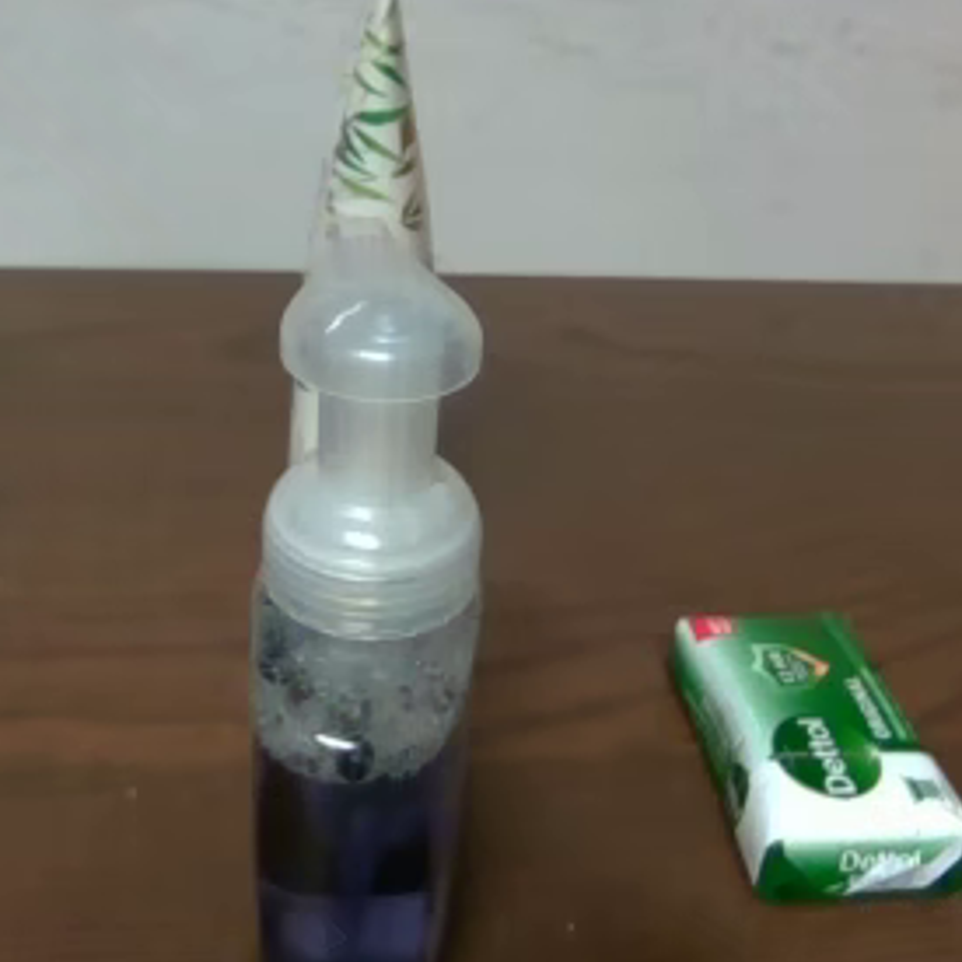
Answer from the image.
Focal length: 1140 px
Query: The green soap pack at (848, 813) — how wide is it in reality? No need to be exact.
Result: 0.05 m or so.
Query: I'd like the distance from the camera to the green soap pack at (848, 813). No need to be exact.
Result: 0.28 m from the camera.
Query: Please, the length of the green soap pack at (848, 813)? No need to be exact.
Result: It's about 0.08 m long.
